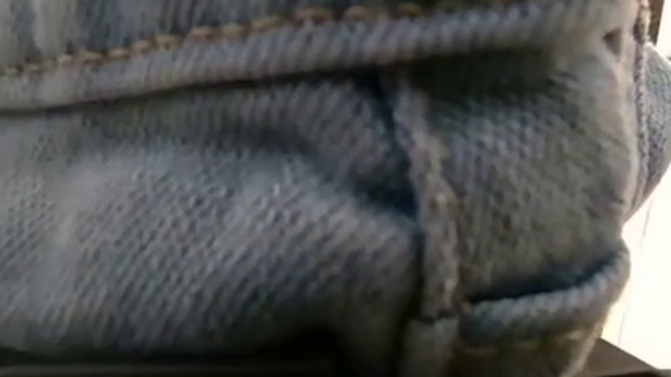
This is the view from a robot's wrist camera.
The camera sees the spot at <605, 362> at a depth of 0.058 m.
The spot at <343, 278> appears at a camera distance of 0.056 m.
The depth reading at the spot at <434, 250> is 0.055 m.
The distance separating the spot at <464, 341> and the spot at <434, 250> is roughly 0.012 m.
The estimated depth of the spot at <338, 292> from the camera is 0.056 m.
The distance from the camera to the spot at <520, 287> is 0.059 m.
